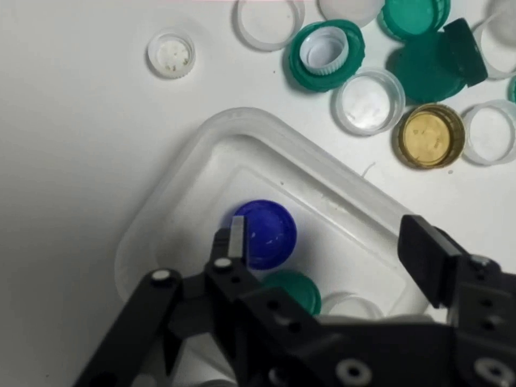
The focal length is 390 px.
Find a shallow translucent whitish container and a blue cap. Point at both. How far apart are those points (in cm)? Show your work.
Shallow translucent whitish container: pixel (247, 160), depth ≈ 23.9 cm
Blue cap: pixel (271, 227), depth ≈ 22.8 cm
Difference across the image ≈ 4.2 cm
Depth difference = 23.9 − 22.8 = 1.1 cm
Total distance = √(difference across the image² + depth difference²) = √(4.2² + 1.1²) = 4.3 cm
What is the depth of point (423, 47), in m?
0.229
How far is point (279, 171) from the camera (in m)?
0.240
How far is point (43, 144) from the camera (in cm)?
23.1
